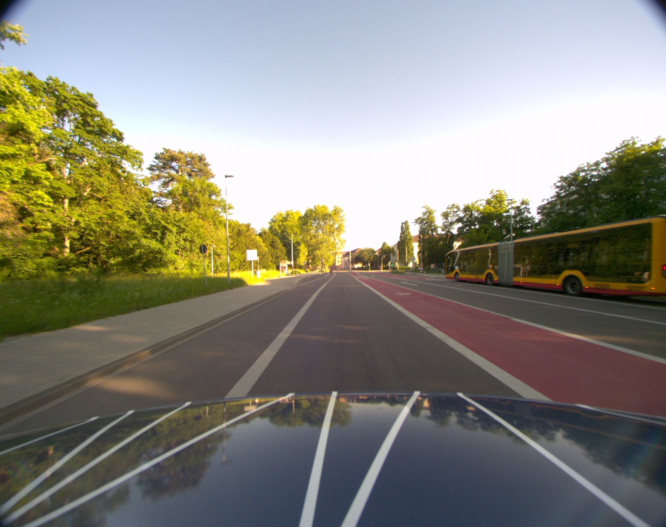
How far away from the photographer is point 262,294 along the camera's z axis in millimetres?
14838

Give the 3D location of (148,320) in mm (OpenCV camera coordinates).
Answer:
(-5986, 1849, 7921)

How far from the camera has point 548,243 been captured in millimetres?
13208

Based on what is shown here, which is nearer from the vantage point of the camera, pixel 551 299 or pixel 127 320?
pixel 127 320

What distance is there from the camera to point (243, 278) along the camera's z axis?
70.3 feet

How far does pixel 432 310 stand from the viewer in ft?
28.6

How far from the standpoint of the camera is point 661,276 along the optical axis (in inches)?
332

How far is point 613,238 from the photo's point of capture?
394 inches

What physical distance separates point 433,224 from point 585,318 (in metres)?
58.9

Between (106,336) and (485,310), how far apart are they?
11453 millimetres

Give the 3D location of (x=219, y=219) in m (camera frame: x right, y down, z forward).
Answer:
(-18.16, -6.94, 39.08)

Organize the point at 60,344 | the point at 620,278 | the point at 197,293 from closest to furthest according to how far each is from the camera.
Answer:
the point at 60,344
the point at 620,278
the point at 197,293

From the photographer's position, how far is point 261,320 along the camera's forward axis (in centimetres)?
789

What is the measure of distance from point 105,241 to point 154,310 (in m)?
33.3

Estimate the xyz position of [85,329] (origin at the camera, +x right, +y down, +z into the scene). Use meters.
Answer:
(-6.94, 1.84, 6.84)

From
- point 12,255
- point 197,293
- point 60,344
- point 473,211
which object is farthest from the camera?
point 473,211

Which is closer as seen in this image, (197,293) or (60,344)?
(60,344)

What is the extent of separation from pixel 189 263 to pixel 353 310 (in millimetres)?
27514

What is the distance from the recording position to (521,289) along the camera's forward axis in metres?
16.8

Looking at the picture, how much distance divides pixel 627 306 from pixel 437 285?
10572 mm

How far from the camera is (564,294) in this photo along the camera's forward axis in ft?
44.3

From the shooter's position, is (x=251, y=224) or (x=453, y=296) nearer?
(x=453, y=296)

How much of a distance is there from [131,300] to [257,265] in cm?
6997
